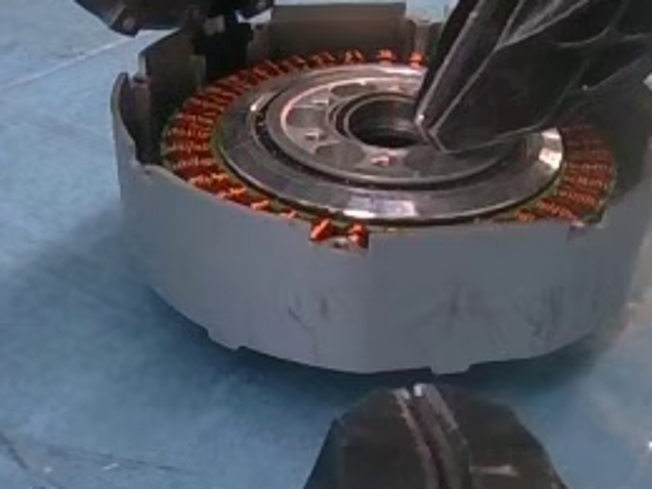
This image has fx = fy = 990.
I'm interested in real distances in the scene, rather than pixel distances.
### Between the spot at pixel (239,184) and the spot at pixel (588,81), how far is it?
Roughly 56 mm in a straight line.

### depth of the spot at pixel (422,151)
The camera is 165 mm from the spot at pixel (422,151).

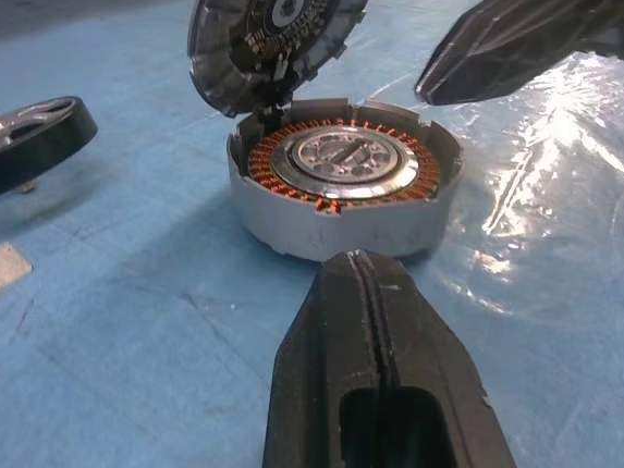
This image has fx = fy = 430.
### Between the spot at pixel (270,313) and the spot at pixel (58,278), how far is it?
Roughly 80 mm in a straight line.

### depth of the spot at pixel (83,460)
The camera is 103 mm from the spot at pixel (83,460).

